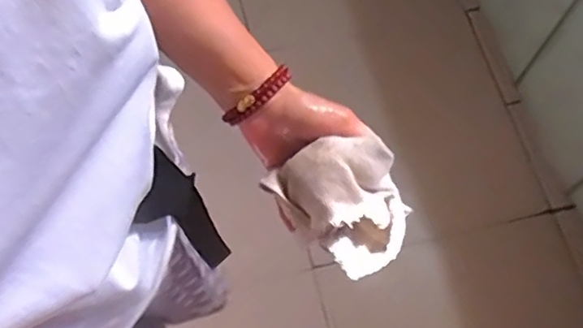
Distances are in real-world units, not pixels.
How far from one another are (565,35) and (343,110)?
1.028 metres

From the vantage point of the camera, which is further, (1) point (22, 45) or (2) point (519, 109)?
(2) point (519, 109)

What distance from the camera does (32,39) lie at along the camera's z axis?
266mm

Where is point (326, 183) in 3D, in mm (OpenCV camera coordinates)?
(29, 16, 502)

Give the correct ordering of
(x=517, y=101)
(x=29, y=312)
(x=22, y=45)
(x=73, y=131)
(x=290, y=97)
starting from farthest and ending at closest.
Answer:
(x=517, y=101)
(x=290, y=97)
(x=29, y=312)
(x=73, y=131)
(x=22, y=45)

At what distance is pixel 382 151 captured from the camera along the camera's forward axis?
1.708ft

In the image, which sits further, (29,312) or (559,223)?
(559,223)

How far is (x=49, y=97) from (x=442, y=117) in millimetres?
1578

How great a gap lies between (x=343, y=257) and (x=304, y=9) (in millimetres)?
1376

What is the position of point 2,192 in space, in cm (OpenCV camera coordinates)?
(-13.3, 1.3, 28.3)

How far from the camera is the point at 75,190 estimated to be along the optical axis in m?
0.355

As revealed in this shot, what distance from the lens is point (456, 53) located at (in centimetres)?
172.0

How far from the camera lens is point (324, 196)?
0.502 m

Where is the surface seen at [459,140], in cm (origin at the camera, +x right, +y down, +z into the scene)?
(47.3, -6.7, 172.2)

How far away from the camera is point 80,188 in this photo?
35.6 centimetres

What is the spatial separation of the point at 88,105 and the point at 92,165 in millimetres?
59

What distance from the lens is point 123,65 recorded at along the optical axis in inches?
12.76

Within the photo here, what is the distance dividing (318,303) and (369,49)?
797 millimetres

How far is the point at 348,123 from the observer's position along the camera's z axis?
518 mm

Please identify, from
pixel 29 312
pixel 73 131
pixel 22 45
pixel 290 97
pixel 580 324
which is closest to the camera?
pixel 22 45

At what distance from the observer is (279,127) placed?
0.519 m

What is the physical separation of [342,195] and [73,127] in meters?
0.254

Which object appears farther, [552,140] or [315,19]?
[315,19]
